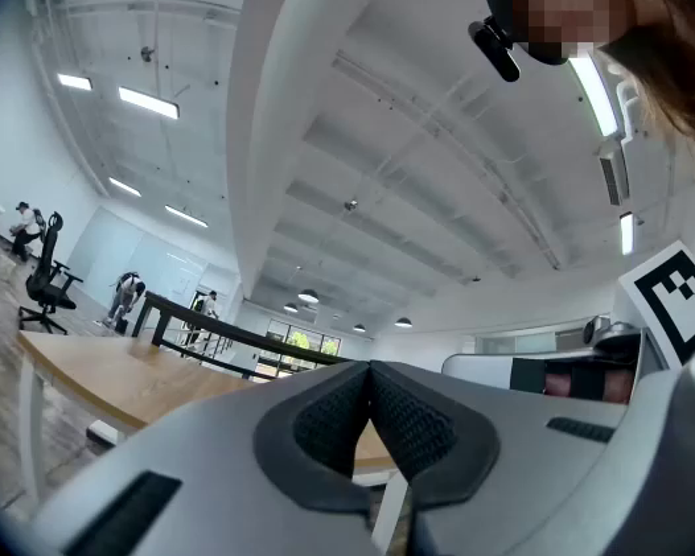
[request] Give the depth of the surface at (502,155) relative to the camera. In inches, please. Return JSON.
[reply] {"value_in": 74}
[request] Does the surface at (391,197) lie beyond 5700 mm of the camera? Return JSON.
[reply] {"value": false}
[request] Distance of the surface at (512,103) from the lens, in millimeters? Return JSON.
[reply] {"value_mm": 1292}
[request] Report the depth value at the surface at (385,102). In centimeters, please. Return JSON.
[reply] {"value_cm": 167}
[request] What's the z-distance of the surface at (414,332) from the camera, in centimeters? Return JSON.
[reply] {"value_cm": 629}
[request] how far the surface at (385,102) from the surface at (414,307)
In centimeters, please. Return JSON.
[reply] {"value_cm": 597}
